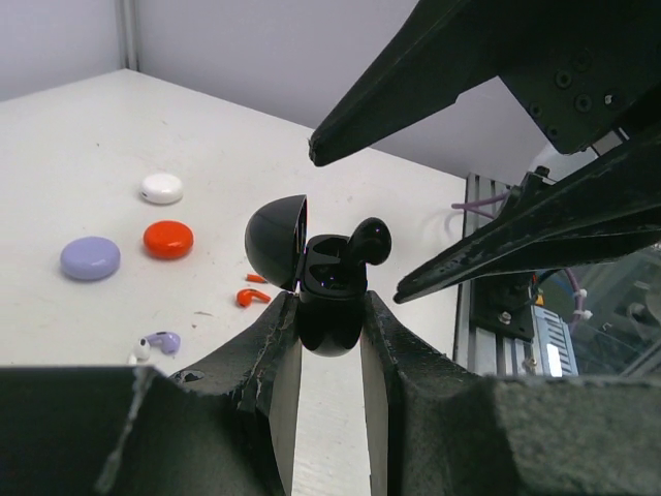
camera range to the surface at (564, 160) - 15.4 in
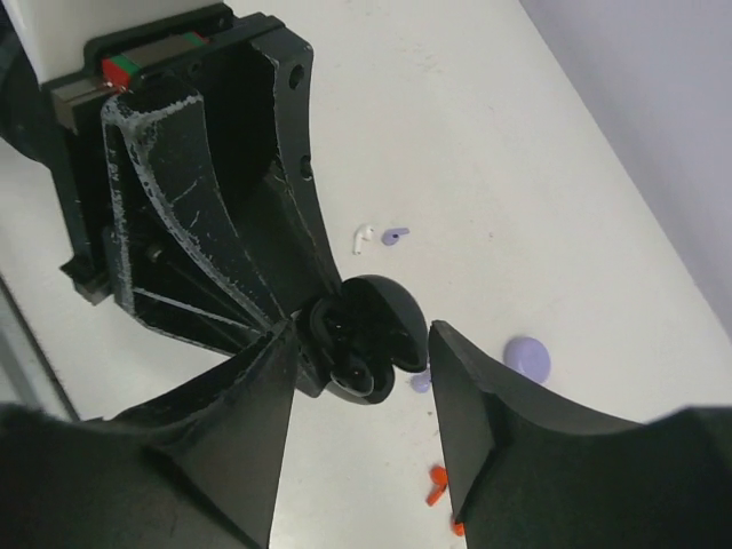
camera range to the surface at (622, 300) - 21.7 in
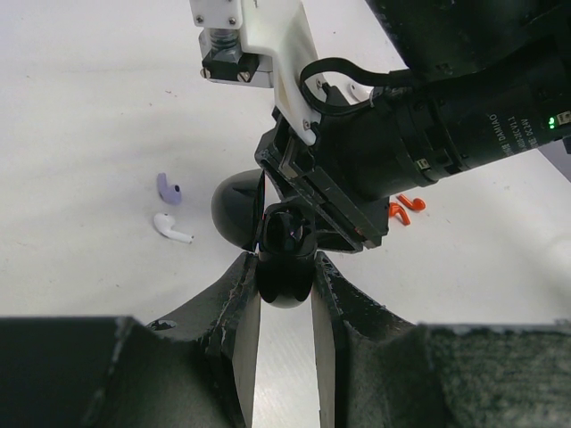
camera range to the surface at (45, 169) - 9.9 in
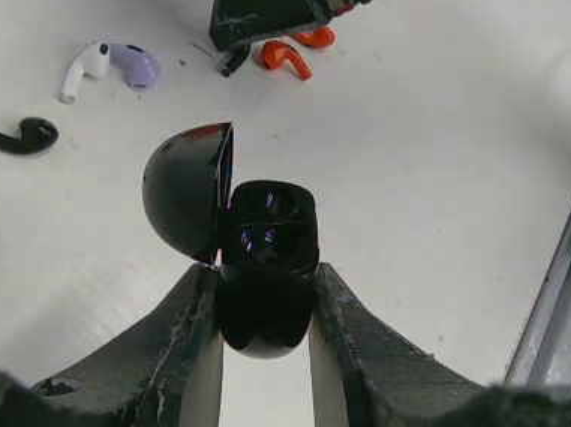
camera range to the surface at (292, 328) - 4.8 in
